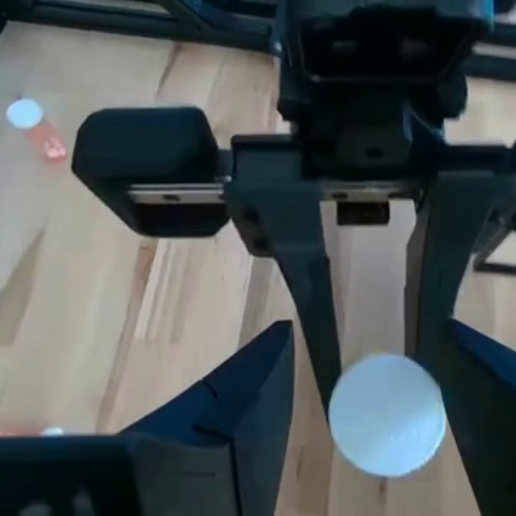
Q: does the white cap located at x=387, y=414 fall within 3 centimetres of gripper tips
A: Yes.
